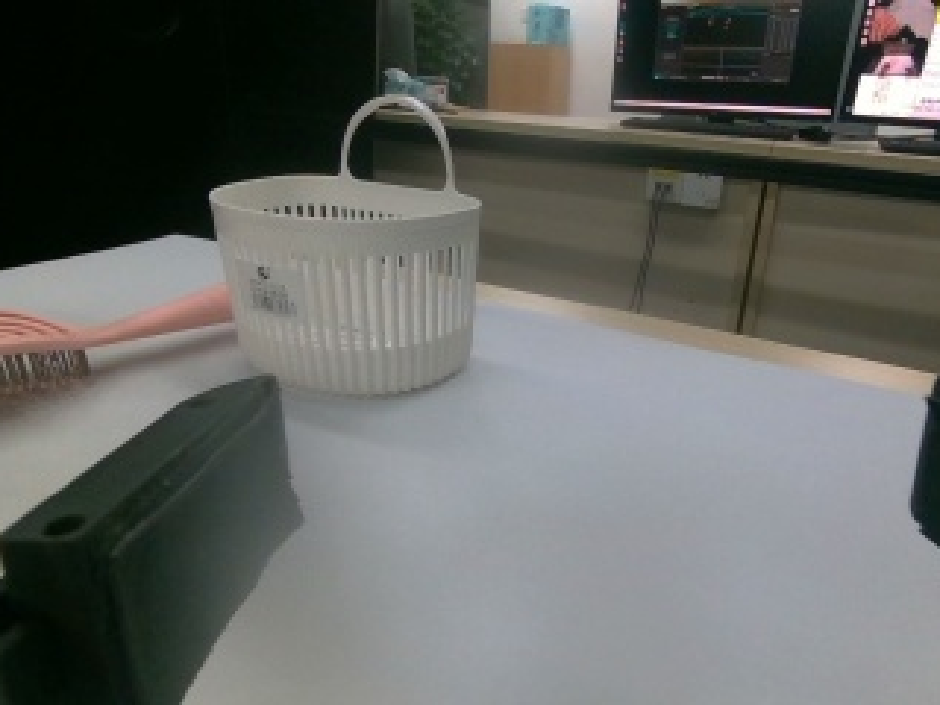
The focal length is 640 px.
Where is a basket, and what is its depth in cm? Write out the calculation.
Pixel: (345, 289)
Opposite edges: (226, 281), (475, 225)
Size in pixels = √((475 - 226)² + (281 - 225)²) = 255 px
Actual size ≈ 14.1 cm
Distance = focal length · actual size / size in pixels = 640 · 14.1 / 255 = 35.4 cm
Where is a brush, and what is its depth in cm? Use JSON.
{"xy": [24, 345], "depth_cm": 32.3}
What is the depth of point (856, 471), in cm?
30.9
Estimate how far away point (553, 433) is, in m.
0.331
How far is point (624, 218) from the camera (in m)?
1.559
